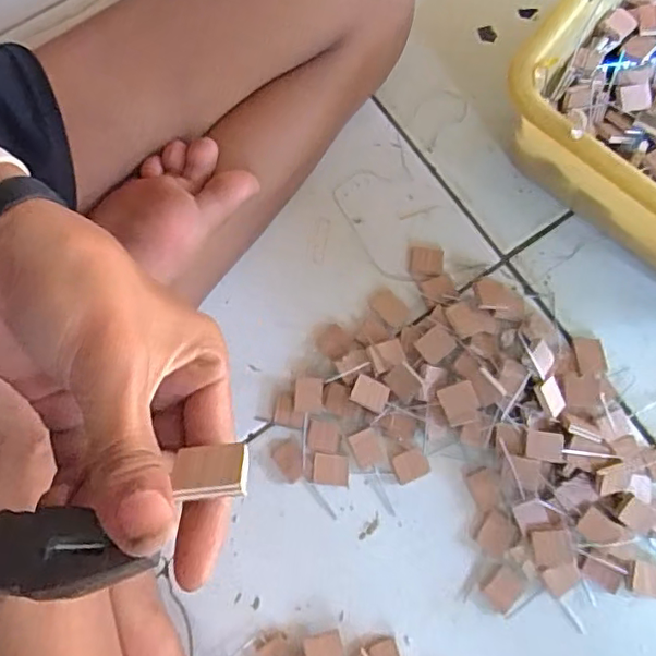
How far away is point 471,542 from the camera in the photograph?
1.494ft

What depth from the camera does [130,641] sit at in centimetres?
38.0

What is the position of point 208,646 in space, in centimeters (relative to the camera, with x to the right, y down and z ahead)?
(-7.9, 19.8, 43.5)

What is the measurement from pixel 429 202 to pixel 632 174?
154 mm

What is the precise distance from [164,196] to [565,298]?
0.302 metres

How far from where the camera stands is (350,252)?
475 millimetres

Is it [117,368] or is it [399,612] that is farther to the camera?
[399,612]

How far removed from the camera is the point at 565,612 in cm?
45.4

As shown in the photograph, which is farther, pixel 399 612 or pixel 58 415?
pixel 399 612

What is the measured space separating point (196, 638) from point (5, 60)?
1.279ft

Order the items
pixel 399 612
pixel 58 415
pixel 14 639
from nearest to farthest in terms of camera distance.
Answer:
pixel 58 415
pixel 14 639
pixel 399 612

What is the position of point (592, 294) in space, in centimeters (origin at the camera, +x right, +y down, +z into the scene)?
(19.3, -3.0, 48.4)

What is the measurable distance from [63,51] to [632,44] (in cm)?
41.6

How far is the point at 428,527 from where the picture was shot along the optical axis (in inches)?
17.92

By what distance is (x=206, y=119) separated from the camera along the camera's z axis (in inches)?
15.56

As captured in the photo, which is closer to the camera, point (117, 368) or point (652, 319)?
point (117, 368)

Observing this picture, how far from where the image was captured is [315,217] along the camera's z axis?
47.4 centimetres

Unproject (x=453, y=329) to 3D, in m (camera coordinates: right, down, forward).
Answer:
(0.087, -0.003, 0.460)

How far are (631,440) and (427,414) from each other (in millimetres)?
143

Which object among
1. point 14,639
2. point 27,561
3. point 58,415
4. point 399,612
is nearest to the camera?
point 27,561

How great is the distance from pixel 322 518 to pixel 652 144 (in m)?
0.354

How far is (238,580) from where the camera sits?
44.3cm

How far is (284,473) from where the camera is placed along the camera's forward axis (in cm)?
45.2
